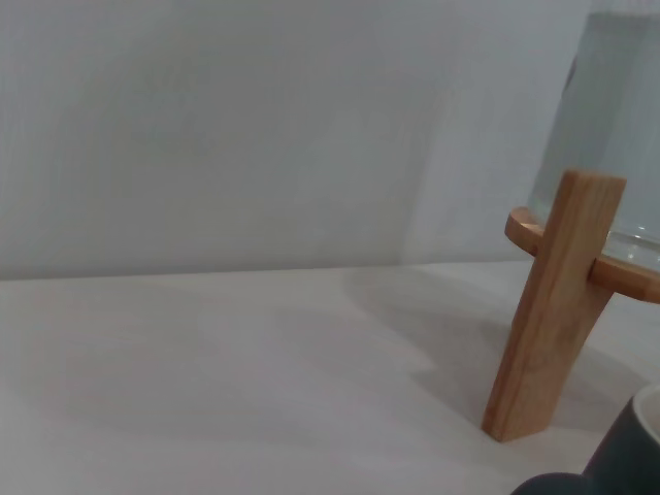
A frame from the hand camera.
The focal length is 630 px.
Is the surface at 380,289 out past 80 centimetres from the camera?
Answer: No.
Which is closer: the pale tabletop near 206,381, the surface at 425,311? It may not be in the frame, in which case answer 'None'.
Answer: Looks like the pale tabletop near 206,381.
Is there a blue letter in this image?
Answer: No.
